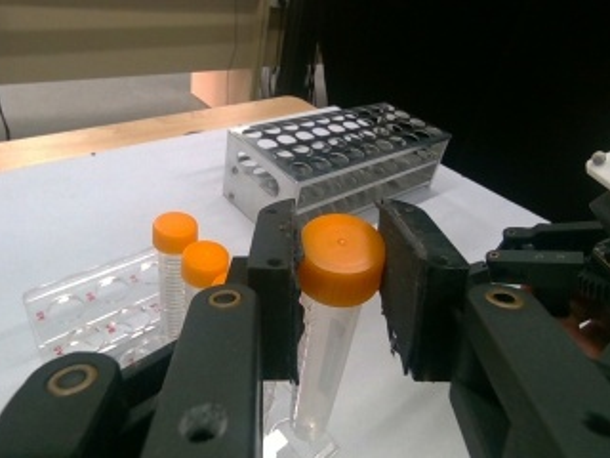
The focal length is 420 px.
1. Give me the depth of the metal rack located at (334, 157).
1) 38.7 cm 2) 120.4 cm 3) 21.9 cm 4) 68.2 cm
1)
2. Has the point at (225, 184) got more than 70 cm of space between it and the camera?
1) Yes 2) No
2)
3. How much distance separates the camera from the point at (222, 233)?
1) 38.5 cm 2) 90.8 cm 3) 59.2 cm 4) 25.1 cm
1)
4. how far is the metal rack located at (334, 157) from the point at (42, 113) in real life
1) 647.5 cm 2) 1141.9 cm 3) 367.2 cm 4) 208.2 cm
4)
5. When you look at this photo, can you tell me which of the two, the point at (469, 105) or the point at (372, 376), is positioned farther away from the camera that took it?
1) the point at (469, 105) 2) the point at (372, 376)
1)
6. If I drew a straight line from the point at (225, 184) to the point at (469, 105), how long would it be?
1) 44.7 cm 2) 89.8 cm
2)
7. Could you figure out which of the point at (187, 121) and the point at (471, 124) is farther away?
1) the point at (471, 124) 2) the point at (187, 121)
1)
8. how far the point at (372, 376) from the point at (222, 233)
1) 11.8 cm 2) 18.5 cm
2)
